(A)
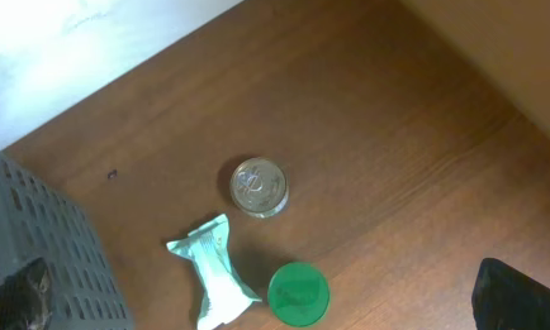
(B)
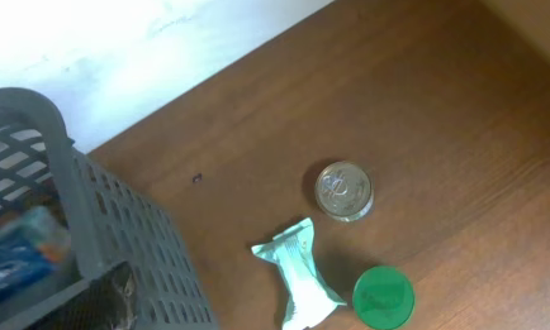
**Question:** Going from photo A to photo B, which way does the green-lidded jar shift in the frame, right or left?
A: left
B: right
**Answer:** B

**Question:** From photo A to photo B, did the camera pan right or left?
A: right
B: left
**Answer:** B

